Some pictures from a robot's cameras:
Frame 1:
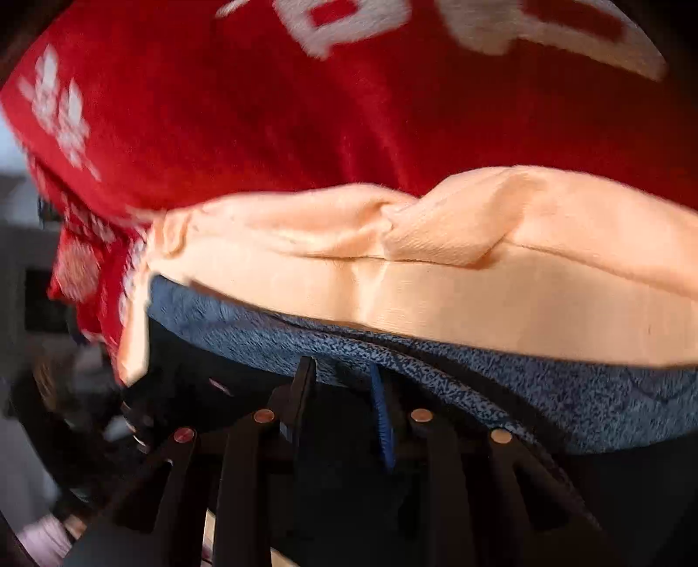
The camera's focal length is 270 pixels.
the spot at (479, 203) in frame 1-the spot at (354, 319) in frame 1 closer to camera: spot at (479, 203) in frame 1
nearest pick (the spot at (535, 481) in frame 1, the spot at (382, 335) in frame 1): spot at (535, 481) in frame 1
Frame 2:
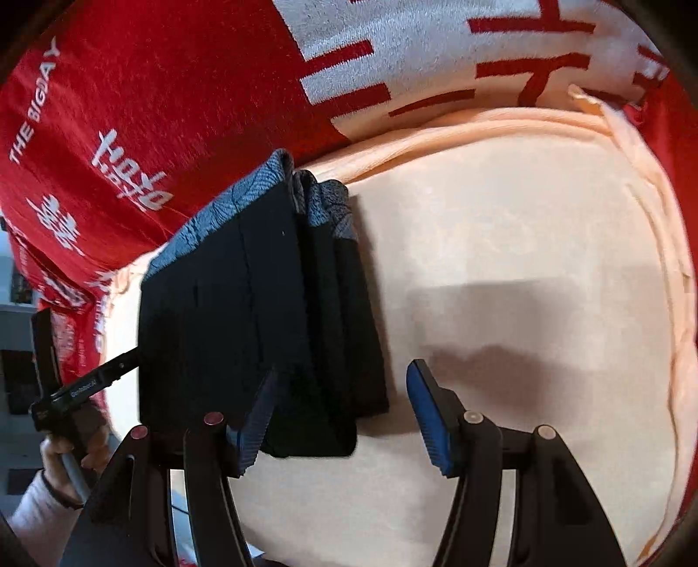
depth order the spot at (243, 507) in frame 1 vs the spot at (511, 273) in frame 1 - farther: spot at (511, 273) in frame 1
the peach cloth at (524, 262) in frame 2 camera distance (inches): 5.5
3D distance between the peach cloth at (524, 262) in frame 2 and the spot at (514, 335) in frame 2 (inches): 1.8
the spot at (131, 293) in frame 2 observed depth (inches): 17.9
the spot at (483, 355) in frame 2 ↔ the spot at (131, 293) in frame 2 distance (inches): 24.8
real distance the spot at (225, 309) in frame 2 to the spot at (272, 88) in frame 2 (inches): 6.1
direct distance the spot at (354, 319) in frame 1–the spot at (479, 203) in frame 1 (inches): 3.1
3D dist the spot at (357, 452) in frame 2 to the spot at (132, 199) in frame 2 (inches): 15.3
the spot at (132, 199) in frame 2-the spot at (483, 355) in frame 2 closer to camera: spot at (483, 355) in frame 2
